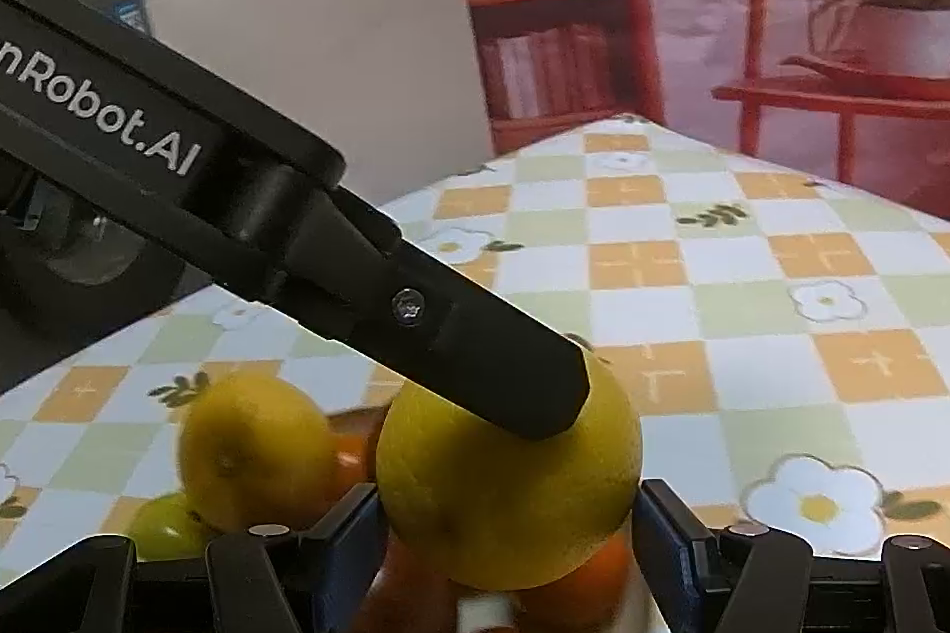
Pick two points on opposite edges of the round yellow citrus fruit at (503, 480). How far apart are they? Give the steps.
Physical size ~ 4.6 cm
Opposite edges: (381, 499), (641, 459)
Apparent size = sqrt((641 - 381)**2 + (499 - 459)**2) = 263 px
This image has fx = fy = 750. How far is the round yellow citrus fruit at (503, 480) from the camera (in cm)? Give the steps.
Distance = focal length * physical size / apparent size = 750 * 4.6 / 263 = 13.1 cm
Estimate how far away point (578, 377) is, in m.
0.108
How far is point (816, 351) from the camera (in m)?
0.335
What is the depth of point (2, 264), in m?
0.822
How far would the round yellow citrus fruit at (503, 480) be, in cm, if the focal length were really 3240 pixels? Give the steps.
Distance = focal length * physical size / apparent size = 3240 * 4.6 / 263 = 56.7 cm
